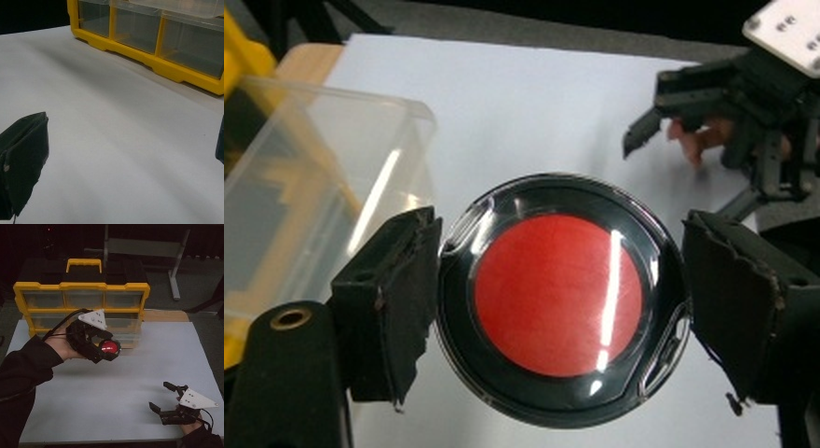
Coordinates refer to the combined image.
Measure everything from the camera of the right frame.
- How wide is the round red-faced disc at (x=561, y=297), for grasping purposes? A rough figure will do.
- 3 cm.
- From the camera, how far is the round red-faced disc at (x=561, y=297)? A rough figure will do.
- 8 cm.
